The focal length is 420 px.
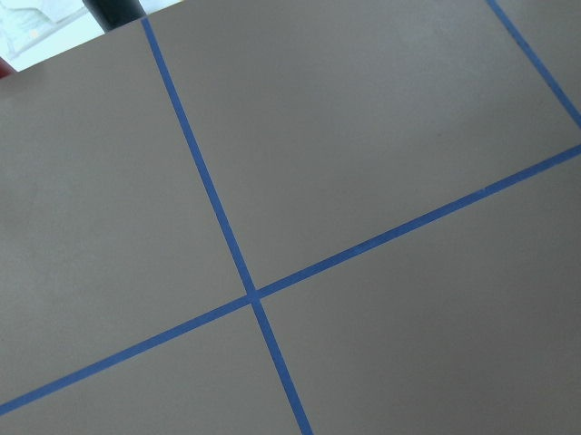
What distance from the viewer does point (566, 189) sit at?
1.448ft

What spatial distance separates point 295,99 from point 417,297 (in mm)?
264

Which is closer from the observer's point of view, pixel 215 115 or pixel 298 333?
pixel 298 333

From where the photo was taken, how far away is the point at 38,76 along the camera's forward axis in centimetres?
54.3

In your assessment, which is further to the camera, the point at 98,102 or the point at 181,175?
the point at 98,102

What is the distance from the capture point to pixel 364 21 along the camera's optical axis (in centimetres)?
52.3

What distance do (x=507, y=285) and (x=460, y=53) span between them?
0.899 feet

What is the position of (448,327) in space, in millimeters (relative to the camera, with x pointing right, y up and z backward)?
(154, -106, -413)

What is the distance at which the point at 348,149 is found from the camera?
0.476m

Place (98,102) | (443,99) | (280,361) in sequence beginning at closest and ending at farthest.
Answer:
1. (280,361)
2. (443,99)
3. (98,102)

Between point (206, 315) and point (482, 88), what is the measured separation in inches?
15.69

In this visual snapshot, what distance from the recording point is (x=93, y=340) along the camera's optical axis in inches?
17.38

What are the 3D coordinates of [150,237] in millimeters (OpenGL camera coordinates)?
(-156, -20, -468)

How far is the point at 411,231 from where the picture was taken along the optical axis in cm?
44.2

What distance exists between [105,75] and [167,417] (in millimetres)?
412

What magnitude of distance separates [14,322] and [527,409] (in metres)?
0.525

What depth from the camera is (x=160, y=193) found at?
0.482 meters

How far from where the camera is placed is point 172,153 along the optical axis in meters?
0.495

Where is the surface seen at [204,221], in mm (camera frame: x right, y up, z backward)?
(-95, -2, -467)

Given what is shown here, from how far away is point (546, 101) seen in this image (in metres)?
0.471

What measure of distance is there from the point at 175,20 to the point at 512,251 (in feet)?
1.608

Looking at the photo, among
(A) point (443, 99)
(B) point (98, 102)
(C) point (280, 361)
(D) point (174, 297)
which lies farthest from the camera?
(B) point (98, 102)

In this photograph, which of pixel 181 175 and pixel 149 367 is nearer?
pixel 149 367
